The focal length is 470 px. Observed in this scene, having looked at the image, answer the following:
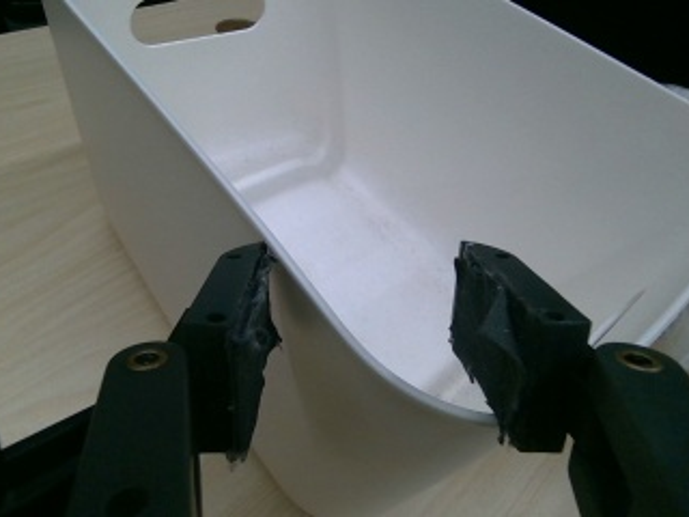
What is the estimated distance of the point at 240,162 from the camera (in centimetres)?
31.3

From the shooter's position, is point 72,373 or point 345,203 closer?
point 72,373

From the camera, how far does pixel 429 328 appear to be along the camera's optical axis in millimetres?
263

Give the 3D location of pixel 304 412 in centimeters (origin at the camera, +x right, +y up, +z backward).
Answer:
(-1.1, -4.1, -12.5)

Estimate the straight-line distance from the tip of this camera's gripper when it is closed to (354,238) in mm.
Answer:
185

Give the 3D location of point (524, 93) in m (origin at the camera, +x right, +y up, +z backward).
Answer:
(0.090, 0.083, -0.237)

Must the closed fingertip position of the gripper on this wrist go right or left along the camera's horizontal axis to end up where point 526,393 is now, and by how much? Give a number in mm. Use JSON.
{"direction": "right", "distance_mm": 24}

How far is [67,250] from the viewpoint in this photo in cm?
26.6

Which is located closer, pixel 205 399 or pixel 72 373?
pixel 205 399

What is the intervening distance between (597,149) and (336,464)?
186mm

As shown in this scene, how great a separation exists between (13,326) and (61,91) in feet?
0.733

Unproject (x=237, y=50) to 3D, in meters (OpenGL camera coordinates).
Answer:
(-0.067, 0.130, -0.288)

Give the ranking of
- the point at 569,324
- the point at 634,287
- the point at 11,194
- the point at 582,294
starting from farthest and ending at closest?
the point at 11,194 → the point at 582,294 → the point at 634,287 → the point at 569,324

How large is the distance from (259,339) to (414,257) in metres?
0.216

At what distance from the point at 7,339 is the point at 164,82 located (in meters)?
0.164

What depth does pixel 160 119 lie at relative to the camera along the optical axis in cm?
13.5

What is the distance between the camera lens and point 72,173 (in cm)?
30.7

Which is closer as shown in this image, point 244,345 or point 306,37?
point 244,345

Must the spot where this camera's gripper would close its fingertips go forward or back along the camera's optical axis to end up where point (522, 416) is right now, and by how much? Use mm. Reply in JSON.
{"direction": "back", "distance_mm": 38}

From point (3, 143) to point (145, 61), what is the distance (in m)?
0.140

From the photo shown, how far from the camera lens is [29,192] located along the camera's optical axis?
11.37 inches

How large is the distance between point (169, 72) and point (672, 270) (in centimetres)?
27.3

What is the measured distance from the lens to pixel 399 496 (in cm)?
12.3

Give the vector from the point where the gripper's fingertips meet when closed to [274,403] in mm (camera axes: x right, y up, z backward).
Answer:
(-28, -40, -38)

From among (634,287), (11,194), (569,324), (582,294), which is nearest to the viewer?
(569,324)

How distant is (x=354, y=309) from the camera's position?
264 millimetres

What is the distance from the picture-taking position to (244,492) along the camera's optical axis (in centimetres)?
20.2
